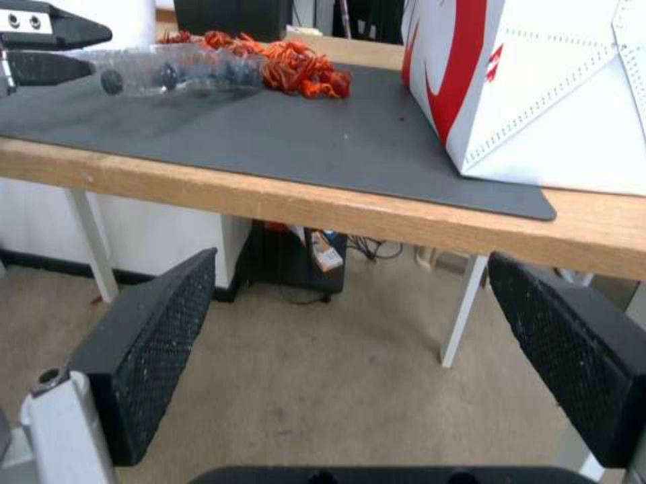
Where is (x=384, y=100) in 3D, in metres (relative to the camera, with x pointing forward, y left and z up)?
(0.471, -0.087, 0.158)

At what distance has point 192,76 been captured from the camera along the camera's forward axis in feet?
1.292

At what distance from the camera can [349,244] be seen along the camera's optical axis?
61.95 inches

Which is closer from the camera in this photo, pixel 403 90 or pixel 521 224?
pixel 521 224

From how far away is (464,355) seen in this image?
1.196 m

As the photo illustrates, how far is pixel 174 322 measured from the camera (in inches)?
3.57

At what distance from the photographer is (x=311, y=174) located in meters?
0.297

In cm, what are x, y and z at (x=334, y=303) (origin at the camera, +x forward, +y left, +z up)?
(131.5, -3.9, -17.4)

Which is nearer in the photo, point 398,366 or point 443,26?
point 443,26

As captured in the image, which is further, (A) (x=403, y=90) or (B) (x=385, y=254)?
(B) (x=385, y=254)

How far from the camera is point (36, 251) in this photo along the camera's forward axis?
131.8cm

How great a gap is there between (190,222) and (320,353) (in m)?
0.582

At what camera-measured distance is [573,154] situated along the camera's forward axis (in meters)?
0.297

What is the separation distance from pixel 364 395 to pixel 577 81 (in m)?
0.922

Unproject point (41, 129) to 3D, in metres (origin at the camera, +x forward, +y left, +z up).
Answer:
(0.322, 0.282, 0.088)

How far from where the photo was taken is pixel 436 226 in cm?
26.7

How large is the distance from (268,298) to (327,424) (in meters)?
0.466

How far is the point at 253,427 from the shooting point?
0.966 m

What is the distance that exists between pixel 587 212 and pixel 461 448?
85.5cm

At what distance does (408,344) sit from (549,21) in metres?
1.048

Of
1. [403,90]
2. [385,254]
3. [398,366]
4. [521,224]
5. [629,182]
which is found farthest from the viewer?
[385,254]

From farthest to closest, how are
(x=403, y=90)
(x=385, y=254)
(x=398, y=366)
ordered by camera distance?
(x=385, y=254)
(x=398, y=366)
(x=403, y=90)

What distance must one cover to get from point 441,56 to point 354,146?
11.9cm
